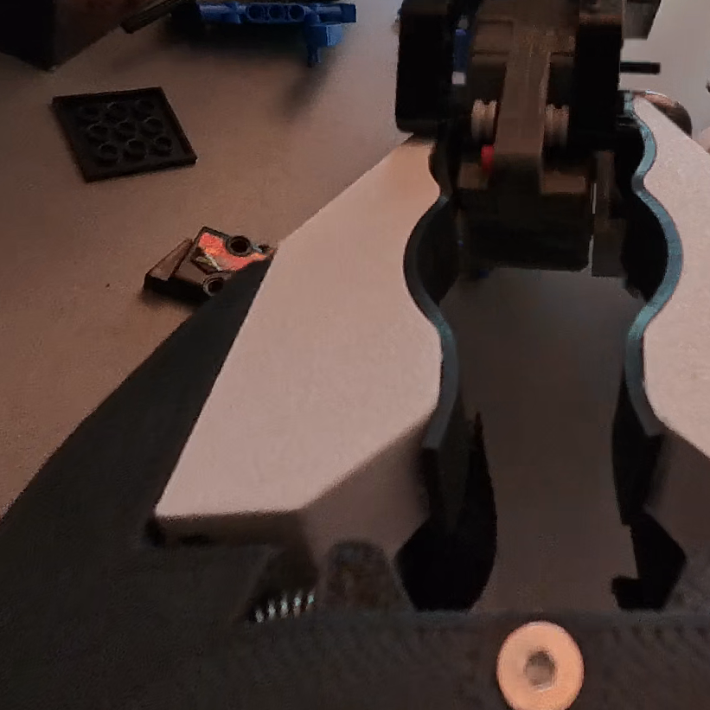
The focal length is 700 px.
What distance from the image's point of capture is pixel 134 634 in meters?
0.068

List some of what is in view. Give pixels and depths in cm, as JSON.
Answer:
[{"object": "dark brick-built chassis", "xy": [523, 22], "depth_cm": 11.1}]

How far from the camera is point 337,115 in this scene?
0.274 m

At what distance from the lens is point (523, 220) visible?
11.8cm

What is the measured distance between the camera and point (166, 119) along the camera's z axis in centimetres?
24.8

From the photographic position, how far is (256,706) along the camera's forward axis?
5.8cm

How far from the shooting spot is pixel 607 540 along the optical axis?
23.1 cm
